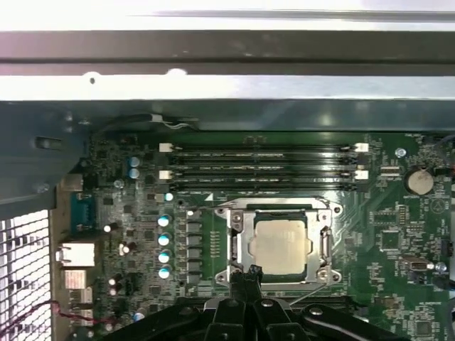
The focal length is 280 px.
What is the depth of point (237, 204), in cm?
22.8
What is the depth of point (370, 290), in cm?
23.3
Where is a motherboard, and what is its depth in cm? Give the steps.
Pixel: (340, 214)
Endpoints: (72, 234), (449, 236)
Span in pixels = sqrt((449 - 72)^2 + (236 - 234)^2) = 377 px
Real span: about 30.6 cm
Depth = focal length * real span / span in pixels = 280 * 30.6 / 377 = 22.7 cm
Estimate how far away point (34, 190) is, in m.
0.155
